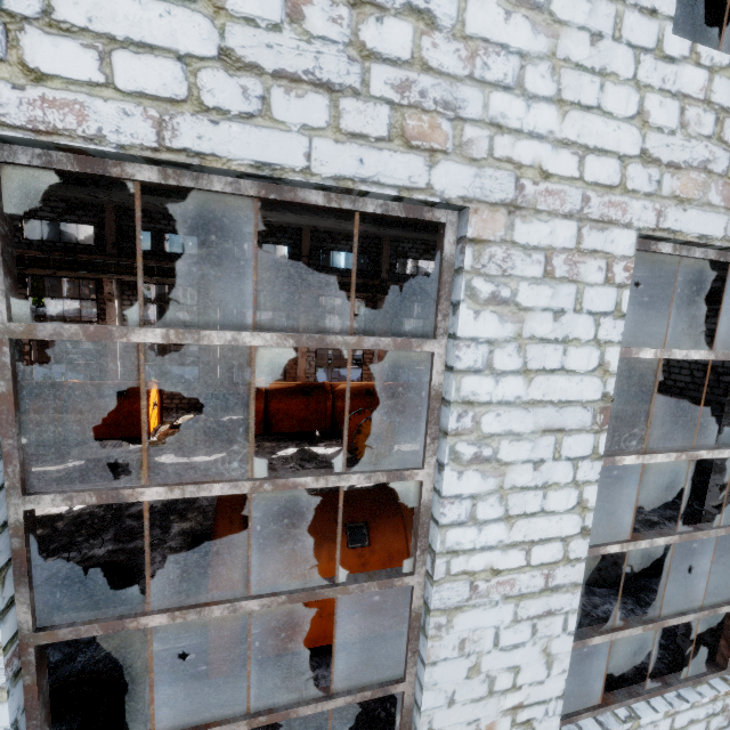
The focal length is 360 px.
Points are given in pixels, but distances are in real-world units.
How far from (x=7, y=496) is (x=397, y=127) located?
3.38 m

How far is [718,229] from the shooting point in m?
3.28

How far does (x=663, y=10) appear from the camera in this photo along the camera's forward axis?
2779 millimetres

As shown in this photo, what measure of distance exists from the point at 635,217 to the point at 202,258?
63.2 feet

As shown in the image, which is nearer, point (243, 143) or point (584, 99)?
point (243, 143)

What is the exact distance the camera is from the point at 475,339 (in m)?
2.79

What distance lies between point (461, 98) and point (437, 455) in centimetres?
261

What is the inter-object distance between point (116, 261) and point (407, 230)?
18.3 metres

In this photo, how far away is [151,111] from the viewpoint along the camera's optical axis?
2016 millimetres

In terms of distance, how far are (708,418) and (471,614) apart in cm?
1536

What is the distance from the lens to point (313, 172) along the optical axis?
229 centimetres

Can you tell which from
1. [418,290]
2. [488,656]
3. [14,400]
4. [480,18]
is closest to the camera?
[14,400]

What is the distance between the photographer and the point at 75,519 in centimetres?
949

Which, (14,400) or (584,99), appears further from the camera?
(584,99)

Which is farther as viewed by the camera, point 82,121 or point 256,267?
point 256,267

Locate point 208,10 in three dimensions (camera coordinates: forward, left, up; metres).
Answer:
(2.01, 0.87, 1.95)

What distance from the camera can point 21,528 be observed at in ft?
7.52

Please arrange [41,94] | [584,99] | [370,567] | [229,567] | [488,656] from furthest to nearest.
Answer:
[370,567] → [229,567] → [488,656] → [584,99] → [41,94]

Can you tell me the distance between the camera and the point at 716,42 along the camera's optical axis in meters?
5.61

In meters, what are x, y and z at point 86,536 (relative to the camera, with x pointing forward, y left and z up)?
(8.77, 6.70, -4.13)

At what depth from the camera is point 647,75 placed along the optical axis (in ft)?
9.29

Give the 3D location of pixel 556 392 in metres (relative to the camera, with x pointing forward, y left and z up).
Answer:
(3.07, -1.61, -0.24)

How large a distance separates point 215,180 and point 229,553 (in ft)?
17.5
